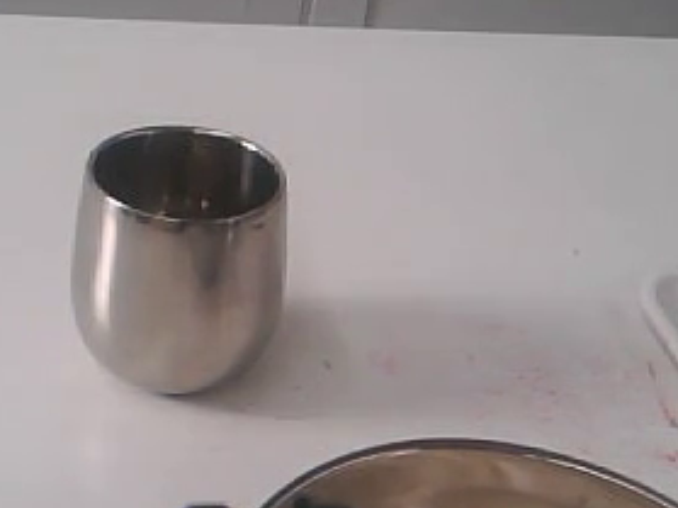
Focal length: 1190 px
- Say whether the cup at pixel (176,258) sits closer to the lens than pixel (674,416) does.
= Yes
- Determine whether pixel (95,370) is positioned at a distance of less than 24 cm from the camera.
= No
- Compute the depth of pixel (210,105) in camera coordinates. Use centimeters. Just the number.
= 69.0
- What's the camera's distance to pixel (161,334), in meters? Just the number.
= 0.437
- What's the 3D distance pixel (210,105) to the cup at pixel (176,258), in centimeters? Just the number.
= 28.5
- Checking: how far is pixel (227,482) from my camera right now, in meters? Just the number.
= 0.427
